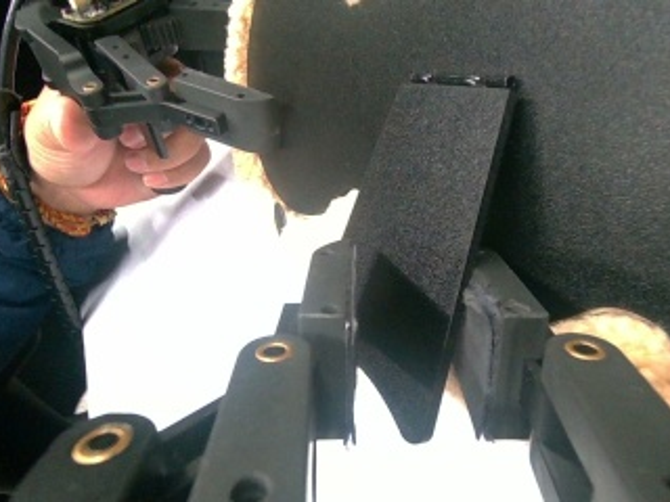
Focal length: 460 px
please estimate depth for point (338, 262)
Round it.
around 0.09 meters
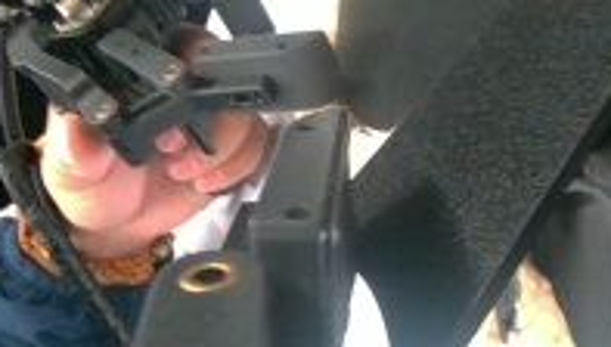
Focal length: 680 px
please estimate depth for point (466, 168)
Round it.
around 0.11 meters
